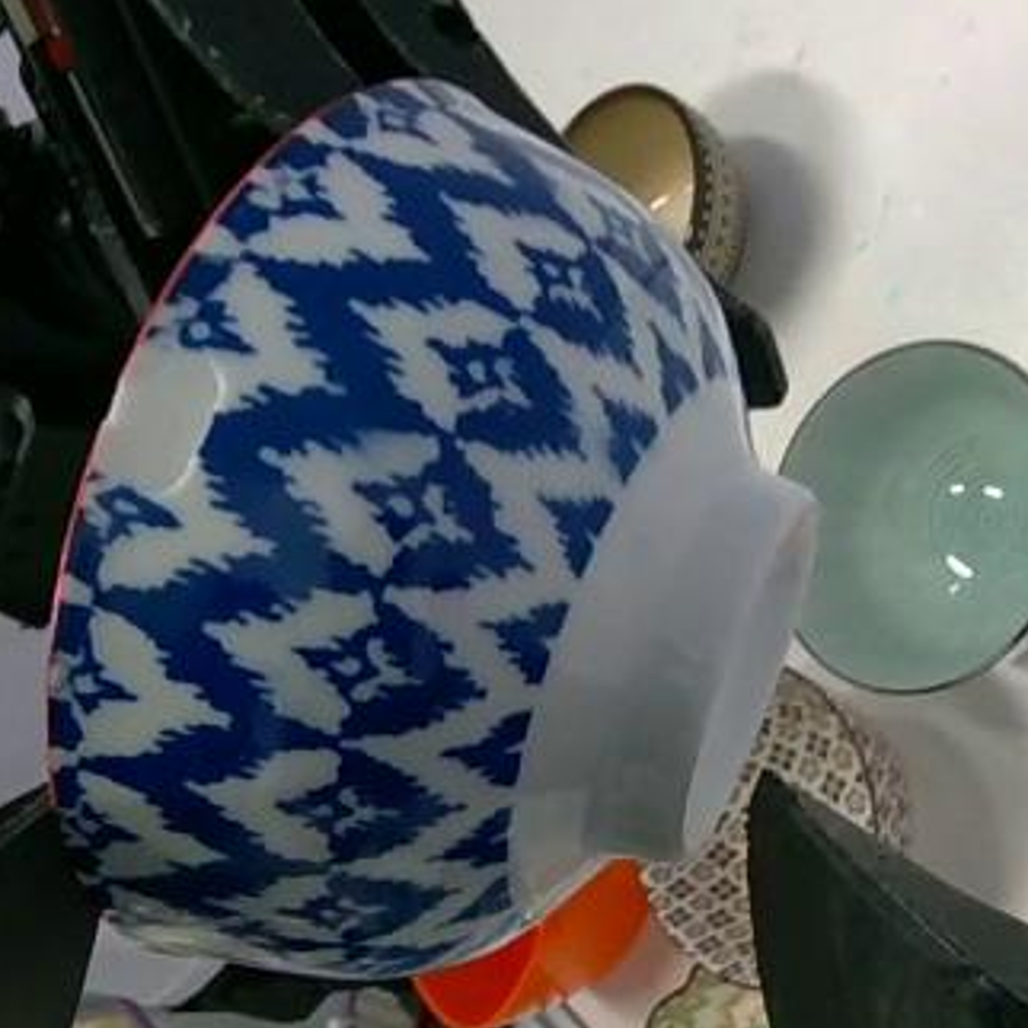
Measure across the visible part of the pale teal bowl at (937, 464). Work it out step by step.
Actual span ≈ 11.0 cm
Edge pixels: (916, 346), (948, 683)
Apparent span = sqrt((948 - 916)^2 + (683 - 346)^2) = 339 px
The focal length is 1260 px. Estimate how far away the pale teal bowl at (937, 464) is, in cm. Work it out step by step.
Depth = focal length * actual span / apparent span = 1260 * 11.0 / 339 = 40.9 cm
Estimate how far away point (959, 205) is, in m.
0.45
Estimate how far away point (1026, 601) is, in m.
0.39
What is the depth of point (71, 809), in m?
0.12
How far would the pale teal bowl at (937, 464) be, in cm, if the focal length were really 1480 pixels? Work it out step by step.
Depth = focal length * actual span / apparent span = 1480 * 11.0 / 339 = 48.0 cm
